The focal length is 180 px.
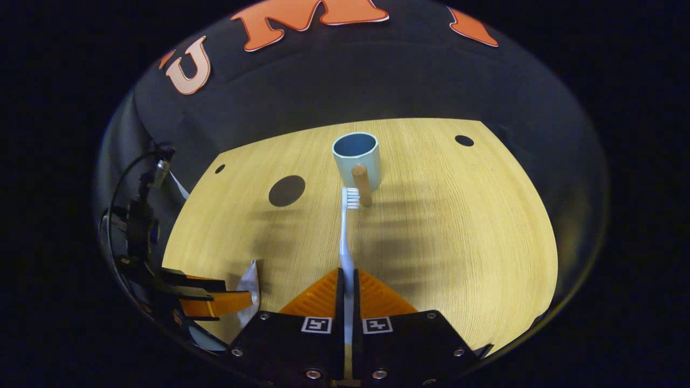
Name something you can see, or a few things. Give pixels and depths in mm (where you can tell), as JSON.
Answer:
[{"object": "cup", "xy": [357, 160], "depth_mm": 250}, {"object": "toothbrush", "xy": [348, 263]}]

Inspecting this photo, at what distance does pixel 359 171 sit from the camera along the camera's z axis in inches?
9.16

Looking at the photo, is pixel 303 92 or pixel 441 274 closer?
pixel 441 274

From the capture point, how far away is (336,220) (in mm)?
298

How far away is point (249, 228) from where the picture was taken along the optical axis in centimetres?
32.9

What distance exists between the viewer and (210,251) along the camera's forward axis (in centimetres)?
31.0

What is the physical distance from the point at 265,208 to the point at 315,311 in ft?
1.059

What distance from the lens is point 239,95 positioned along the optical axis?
1.158 ft

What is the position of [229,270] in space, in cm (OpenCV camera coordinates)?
(-24.2, 16.9, 27.2)

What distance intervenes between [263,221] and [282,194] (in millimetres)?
79

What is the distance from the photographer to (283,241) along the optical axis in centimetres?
29.3

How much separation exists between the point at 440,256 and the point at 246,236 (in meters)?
0.366

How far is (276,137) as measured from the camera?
0.549 metres

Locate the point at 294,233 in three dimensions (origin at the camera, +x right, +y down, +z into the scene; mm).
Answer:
(-93, 72, 299)

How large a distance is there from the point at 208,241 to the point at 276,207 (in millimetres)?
231

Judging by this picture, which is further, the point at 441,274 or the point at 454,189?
the point at 454,189

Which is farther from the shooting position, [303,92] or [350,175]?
[303,92]

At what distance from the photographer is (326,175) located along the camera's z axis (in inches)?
14.68
